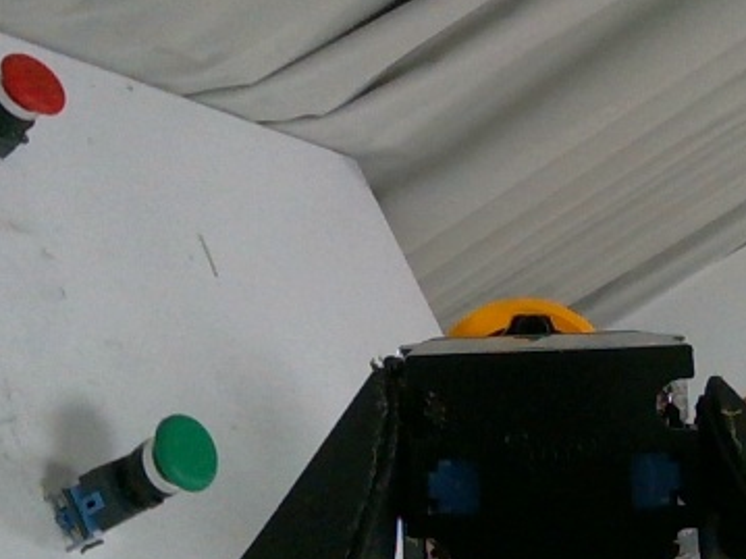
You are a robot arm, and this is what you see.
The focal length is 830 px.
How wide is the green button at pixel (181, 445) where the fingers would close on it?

Around 0.030m.

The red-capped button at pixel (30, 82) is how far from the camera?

Around 0.431m.

